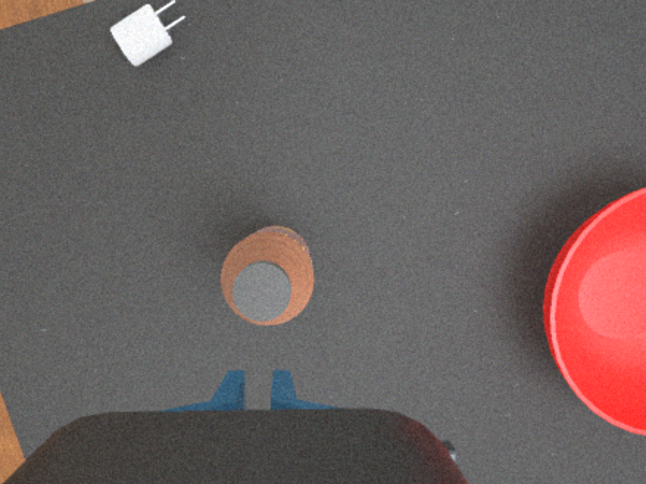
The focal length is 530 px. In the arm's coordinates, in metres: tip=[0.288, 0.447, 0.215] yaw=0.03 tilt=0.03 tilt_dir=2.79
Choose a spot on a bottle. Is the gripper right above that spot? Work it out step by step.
Bottle: at (267, 278)
Going straight down, the gripper lands at: (277, 312)
Offset right in the picture ~ -0.004 m
Offset up in the picture ~ 0.022 m
Picture right, in the arm's axes = (cos(yaw), sin(yaw)) = (cos(0.03), sin(0.03)) = (1.000, 0.030)
Picture up, in the arm's axes = (-sin(yaw), cos(yaw)) = (-0.030, 1.000)
Move = offset right * picture right + offset up * picture up = -0.004 * (1.000, 0.030) + 0.022 * (-0.030, 1.000) = (-0.005, 0.022) m
Target = tip + move = (0.288, 0.447) + (-0.005, 0.022) = (0.283, 0.469) m
Length of the move = sqrt((-0.005)**2 + 0.022**2) = 0.023 m
Lined up (within 0.02 m)? 0.023 >= 0.02, so no
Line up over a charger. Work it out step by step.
Charger: at (144, 33)
Going straight down, the gripper lands at: (277, 312)
Offset right in the picture ~ -0.097 m
Offset up in the picture ~ 0.182 m
Picture right, in the arm's axes = (cos(yaw), sin(yaw)) = (cos(0.03), sin(0.03)) = (1.000, 0.030)
Picture up, in the arm's axes = (-sin(yaw), cos(yaw)) = (-0.030, 1.000)
Move = offset right * picture right + offset up * picture up = -0.097 * (1.000, 0.030) + 0.182 * (-0.030, 1.000) = (-0.102, 0.179) m
Target = tip + move = (0.288, 0.447) + (-0.102, 0.179) = (0.186, 0.626) m
Length of the move = sqrt((-0.102)**2 + 0.179**2) = 0.206 m
Lined up before the move (within 0.02 m)? 0.206 >= 0.02, so no
